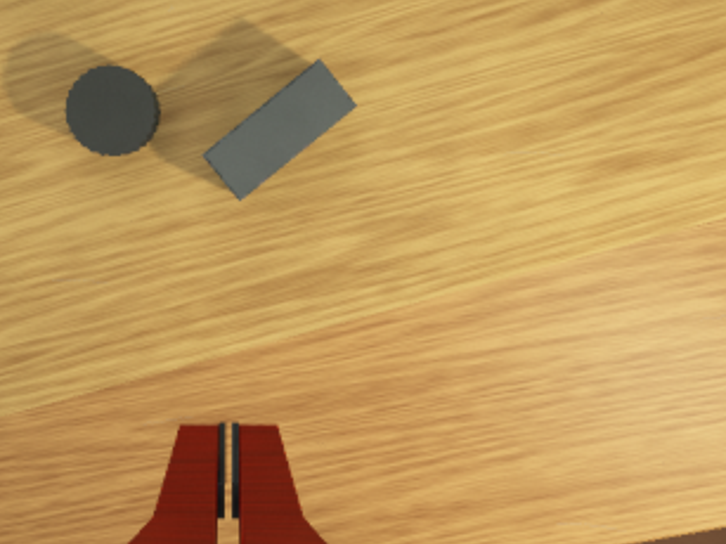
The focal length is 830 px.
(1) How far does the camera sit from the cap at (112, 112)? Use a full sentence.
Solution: The range from the camera to the cap at (112, 112) is 34.9cm.
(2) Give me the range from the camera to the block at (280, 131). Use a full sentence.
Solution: The camera sees the block at (280, 131) at a depth of 35.4cm.
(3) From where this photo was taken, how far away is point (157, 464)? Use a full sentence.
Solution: The z-distance from the camera to point (157, 464) is 40.5cm.
